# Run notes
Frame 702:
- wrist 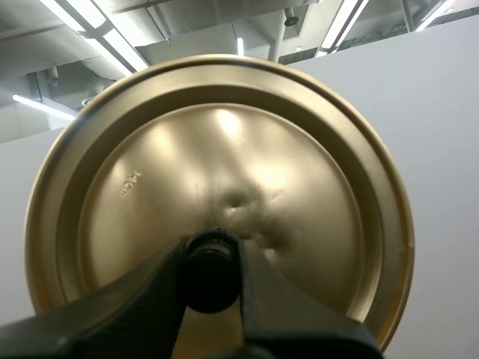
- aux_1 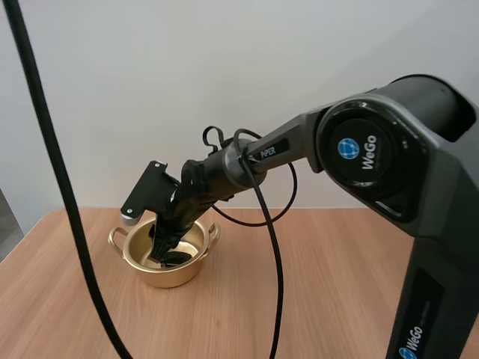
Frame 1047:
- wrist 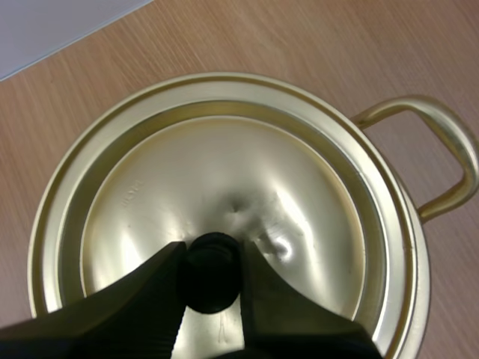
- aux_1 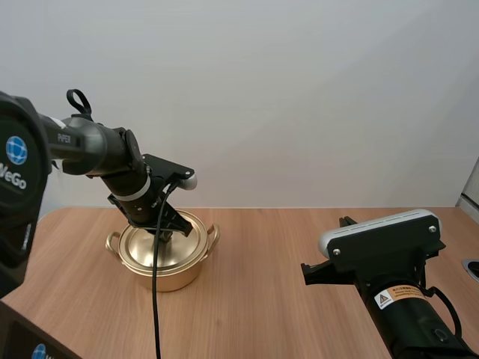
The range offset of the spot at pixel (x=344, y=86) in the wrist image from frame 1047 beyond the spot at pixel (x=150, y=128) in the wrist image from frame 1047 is 0.06 m.
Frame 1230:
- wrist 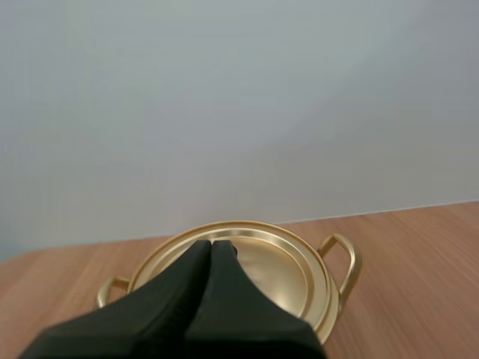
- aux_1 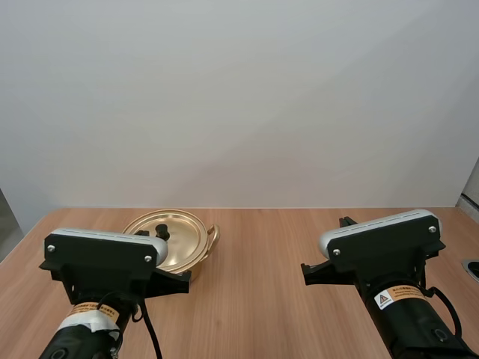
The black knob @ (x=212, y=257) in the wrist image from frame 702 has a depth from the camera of 0.11 m.
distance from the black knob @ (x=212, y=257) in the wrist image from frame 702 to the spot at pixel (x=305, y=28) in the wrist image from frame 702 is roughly 3.40 m
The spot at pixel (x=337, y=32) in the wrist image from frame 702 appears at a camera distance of 2.65 m.
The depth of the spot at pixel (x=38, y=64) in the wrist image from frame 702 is 2.36 m.
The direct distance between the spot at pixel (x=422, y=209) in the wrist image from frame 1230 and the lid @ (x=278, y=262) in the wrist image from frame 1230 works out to 0.31 m.
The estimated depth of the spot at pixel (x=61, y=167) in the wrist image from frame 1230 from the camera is 0.40 m.
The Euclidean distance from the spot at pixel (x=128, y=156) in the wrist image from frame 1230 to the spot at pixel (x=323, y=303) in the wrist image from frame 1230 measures 0.31 m.
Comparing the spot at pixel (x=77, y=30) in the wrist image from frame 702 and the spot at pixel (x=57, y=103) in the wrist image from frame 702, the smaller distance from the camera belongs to the spot at pixel (x=77, y=30) in the wrist image from frame 702.
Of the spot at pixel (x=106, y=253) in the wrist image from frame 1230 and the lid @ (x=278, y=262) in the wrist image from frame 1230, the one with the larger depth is the spot at pixel (x=106, y=253) in the wrist image from frame 1230.
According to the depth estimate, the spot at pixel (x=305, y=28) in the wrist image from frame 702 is 3.03 m from the camera.
